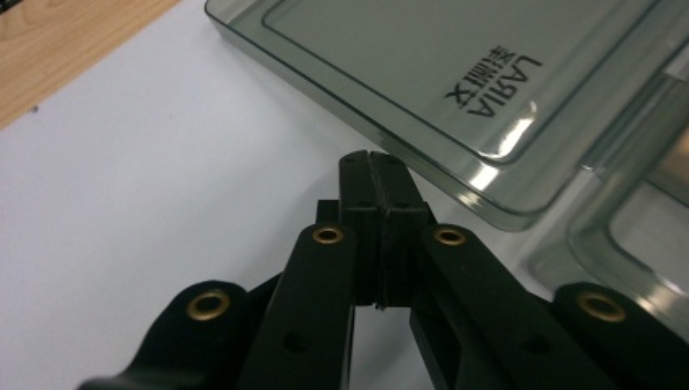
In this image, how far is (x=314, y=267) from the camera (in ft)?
0.222

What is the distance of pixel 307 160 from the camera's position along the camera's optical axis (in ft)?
0.392

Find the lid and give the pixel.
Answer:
(455, 73)

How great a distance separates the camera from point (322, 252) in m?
0.072

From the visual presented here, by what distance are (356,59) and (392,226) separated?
0.064m

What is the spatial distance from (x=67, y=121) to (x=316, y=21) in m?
0.103

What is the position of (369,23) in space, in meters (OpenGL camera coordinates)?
(0.009, 0.060, -0.123)

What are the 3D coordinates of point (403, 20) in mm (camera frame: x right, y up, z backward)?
(20, 60, -121)

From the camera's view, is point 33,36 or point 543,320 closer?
point 543,320

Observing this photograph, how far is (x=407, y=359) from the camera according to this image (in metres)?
0.095

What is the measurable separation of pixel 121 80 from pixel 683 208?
0.197 m

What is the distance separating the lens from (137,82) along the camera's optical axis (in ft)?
0.454

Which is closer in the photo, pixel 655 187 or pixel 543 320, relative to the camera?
pixel 543 320

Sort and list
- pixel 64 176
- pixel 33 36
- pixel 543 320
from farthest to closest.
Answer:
1. pixel 33 36
2. pixel 64 176
3. pixel 543 320

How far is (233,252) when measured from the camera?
4.35 inches

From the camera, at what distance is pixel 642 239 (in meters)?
0.089

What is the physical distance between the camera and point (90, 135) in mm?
131
